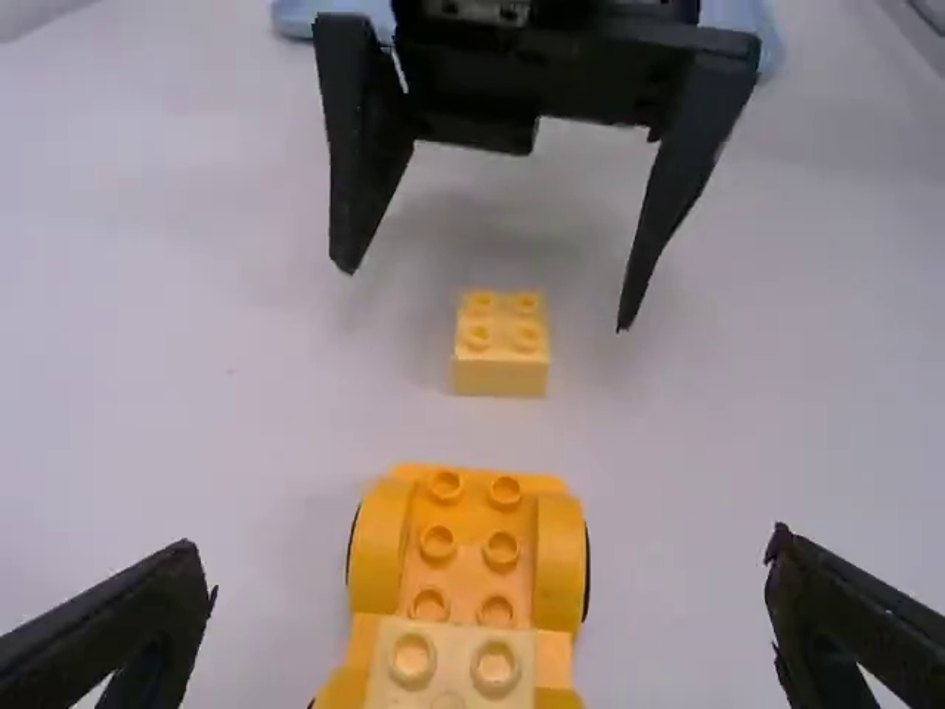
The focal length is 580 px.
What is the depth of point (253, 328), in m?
0.228
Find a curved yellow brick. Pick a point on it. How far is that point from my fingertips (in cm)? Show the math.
Where the fingertips would meet: pixel (488, 569), depth ≈ 9.5 cm
Curved yellow brick: pixel (378, 542), depth ≈ 13.7 cm
Forward = object depth - fingertip depth = 13.7 - 9.5 = 4.2 cm
Right of the fingertips ≈ -2.6 cm
Down from the fingertips ≈ 0.9 cm
Straight-line distance = √(forward² + right² + down²) = √(4.2² + (-2.6)² + 0.9²) = 5.0 cm
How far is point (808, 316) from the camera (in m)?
0.240
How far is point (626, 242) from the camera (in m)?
0.272
